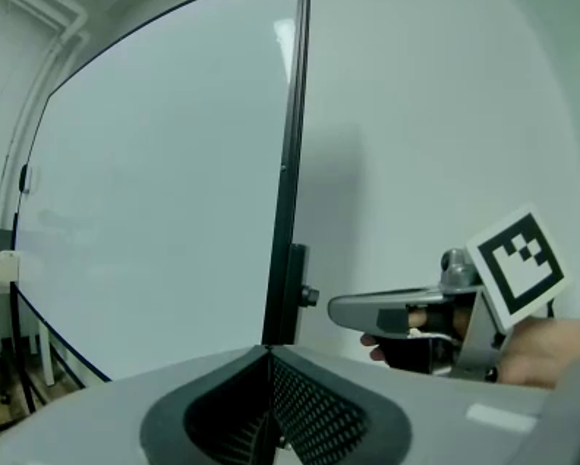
Input: Tell me the distance from the viewpoint to point column 131, row 119. Give it in m. Format: JSON
Output: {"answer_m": 0.350}
Input: Depth of point column 147, row 141 from the viewer? Give it in m. Format: JSON
Output: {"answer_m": 0.327}
Input: Which is closer to the camera if you compare point column 277, row 232 and point column 391, row 145? Format: JSON
Output: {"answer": "point column 277, row 232"}
